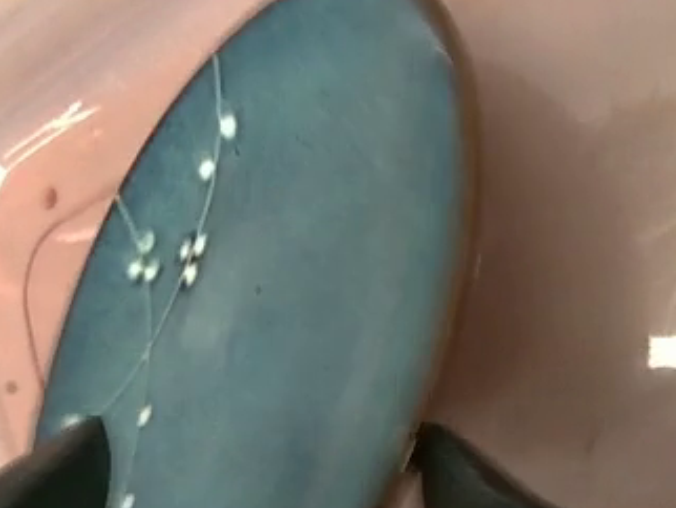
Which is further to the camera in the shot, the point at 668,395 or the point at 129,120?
the point at 129,120

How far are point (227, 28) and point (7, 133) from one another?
0.380 feet

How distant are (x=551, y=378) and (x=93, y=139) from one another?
0.647 ft

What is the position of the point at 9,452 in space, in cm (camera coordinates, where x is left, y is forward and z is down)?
(13.9, 33.4, 8.3)

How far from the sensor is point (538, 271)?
0.24 meters

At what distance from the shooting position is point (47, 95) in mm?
338

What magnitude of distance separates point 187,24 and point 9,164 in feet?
0.34

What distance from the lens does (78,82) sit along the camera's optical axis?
0.33 m

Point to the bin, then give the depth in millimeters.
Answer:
[674,150], 225 millimeters

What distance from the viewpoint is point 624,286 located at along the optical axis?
22.7cm

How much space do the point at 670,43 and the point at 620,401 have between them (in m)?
0.10

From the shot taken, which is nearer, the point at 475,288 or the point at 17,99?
the point at 475,288

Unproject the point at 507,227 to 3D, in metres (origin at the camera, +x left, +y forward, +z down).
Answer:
(-0.049, 0.244, -0.007)

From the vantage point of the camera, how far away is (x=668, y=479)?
0.22 m

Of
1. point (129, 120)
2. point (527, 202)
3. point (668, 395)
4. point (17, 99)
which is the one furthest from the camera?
point (17, 99)

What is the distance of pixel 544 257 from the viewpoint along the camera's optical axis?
238mm

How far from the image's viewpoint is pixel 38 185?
33.7 centimetres

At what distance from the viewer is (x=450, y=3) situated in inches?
10.18

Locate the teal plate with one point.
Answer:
(276,318)
